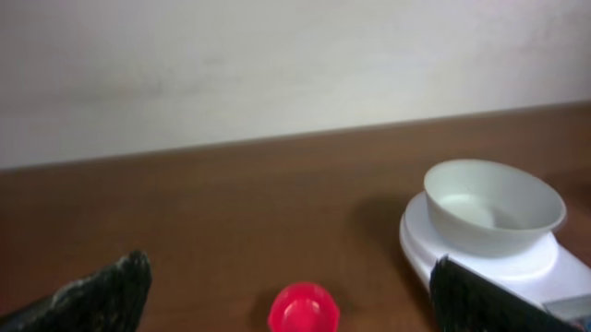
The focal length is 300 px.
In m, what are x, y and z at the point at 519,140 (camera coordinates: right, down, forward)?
(0.424, -0.049, 0.564)

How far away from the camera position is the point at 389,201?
432 millimetres

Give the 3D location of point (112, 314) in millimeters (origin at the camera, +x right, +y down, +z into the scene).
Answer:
(-49, 40, 79)

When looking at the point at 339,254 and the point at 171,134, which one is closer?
the point at 339,254

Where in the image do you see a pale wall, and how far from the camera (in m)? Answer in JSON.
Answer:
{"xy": [276, 75], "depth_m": 0.589}

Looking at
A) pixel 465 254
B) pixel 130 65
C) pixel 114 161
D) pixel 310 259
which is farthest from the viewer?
pixel 114 161

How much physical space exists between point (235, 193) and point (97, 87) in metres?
0.343

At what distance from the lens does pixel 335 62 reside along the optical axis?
1.941ft

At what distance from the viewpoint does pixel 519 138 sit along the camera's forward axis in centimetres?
57.1

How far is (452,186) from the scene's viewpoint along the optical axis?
1.156 ft

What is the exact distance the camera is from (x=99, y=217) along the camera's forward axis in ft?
1.463

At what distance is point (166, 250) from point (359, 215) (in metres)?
0.256

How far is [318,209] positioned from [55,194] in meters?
0.451

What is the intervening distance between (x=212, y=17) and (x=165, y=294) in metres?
0.451

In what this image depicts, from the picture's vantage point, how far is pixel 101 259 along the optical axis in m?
0.369

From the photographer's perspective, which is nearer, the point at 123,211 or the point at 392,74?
the point at 123,211

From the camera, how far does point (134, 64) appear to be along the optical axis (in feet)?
1.788

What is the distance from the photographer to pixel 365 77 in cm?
61.5
